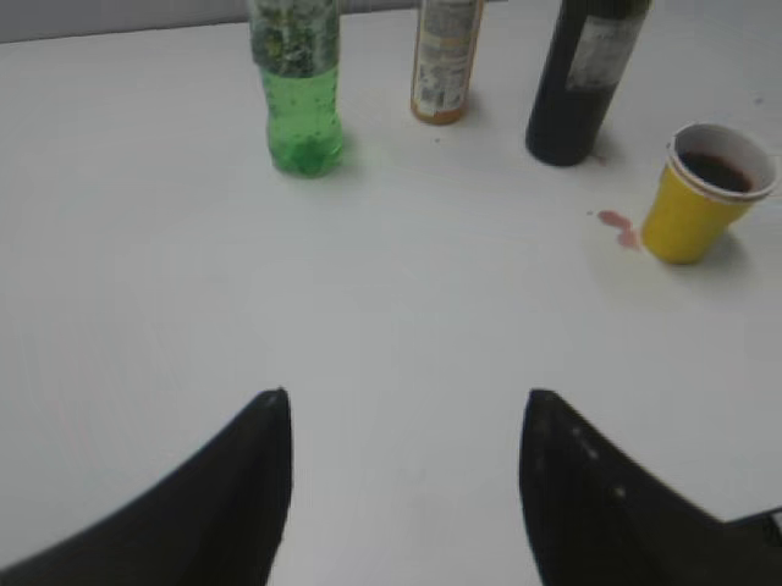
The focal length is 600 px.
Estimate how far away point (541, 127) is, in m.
0.484
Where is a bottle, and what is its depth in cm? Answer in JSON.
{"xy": [584, 79], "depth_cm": 43.8}
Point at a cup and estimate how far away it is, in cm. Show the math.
Pixel: (706, 197)
Edge pixels: (666, 159), (729, 225)
Size in the image = sqrt((729 - 666)^2 + (225 - 159)^2) = 91 px
True size: about 6.0 cm
Depth = focal length * true size / size in the image = 600 * 6.0 / 91 = 39.6 cm
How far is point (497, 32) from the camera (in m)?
0.627
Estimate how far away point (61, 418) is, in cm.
34.2
